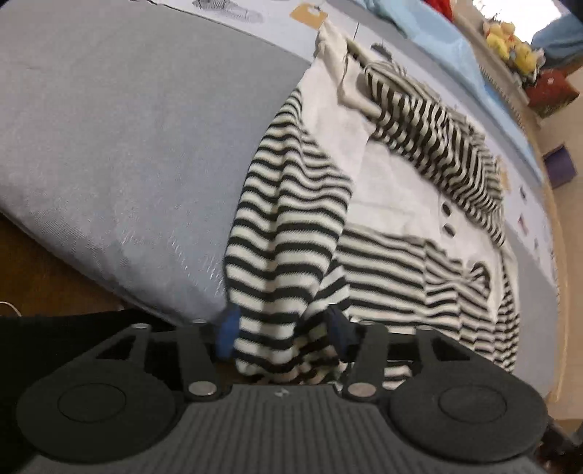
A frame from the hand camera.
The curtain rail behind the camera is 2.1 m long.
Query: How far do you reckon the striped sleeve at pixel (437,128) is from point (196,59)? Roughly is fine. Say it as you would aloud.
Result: thirty-three centimetres
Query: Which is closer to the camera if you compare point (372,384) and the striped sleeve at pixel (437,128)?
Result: point (372,384)
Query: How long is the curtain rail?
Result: The curtain rail is 2.1 m long.
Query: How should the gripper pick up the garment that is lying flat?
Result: Pinch a fold or edge of the cloth gently and lift it slowly so it doesn't snag or stretch.
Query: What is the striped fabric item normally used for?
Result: Wearing as clothing
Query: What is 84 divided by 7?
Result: 84 divided by 7 is 12.
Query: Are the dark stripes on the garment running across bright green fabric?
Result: No, the fabric between the dark stripes is white or pale.
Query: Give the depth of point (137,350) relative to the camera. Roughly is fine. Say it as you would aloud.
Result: seven centimetres
